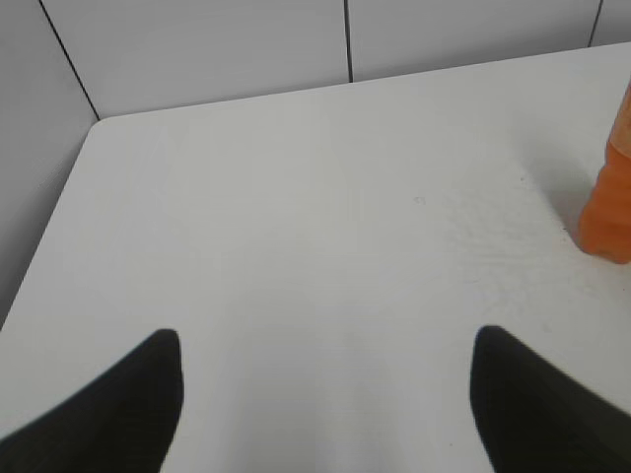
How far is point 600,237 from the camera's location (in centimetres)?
42.3

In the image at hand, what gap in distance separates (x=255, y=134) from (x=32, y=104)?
11.06 inches

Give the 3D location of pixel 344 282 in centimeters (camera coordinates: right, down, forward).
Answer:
(2.7, 5.8, 45.4)

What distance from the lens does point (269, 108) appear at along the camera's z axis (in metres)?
0.708

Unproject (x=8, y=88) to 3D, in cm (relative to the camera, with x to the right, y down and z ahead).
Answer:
(-36.2, -15.6, 57.7)

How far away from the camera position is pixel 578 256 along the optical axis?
1.444 ft

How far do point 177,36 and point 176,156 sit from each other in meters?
0.181

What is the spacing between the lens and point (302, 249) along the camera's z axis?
49.2cm

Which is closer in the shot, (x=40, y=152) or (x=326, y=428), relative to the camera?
(x=326, y=428)

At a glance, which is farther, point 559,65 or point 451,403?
point 559,65

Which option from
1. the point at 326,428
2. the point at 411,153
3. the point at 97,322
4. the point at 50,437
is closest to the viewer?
the point at 50,437

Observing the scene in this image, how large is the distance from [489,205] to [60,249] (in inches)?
18.32

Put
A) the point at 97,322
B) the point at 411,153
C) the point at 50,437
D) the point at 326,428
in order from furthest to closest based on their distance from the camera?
the point at 411,153 → the point at 97,322 → the point at 326,428 → the point at 50,437

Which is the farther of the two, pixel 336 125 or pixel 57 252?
pixel 336 125

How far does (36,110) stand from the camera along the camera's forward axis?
62.5cm

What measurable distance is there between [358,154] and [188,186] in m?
0.212

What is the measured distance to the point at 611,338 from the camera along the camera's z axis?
37.9 cm

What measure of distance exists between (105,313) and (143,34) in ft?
1.364

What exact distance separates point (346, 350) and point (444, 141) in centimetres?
30.8

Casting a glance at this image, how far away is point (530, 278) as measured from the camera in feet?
1.411

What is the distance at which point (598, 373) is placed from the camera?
1.182ft

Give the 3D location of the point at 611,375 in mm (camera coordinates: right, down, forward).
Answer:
(217, 114, 358)

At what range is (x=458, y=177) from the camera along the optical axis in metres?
0.541
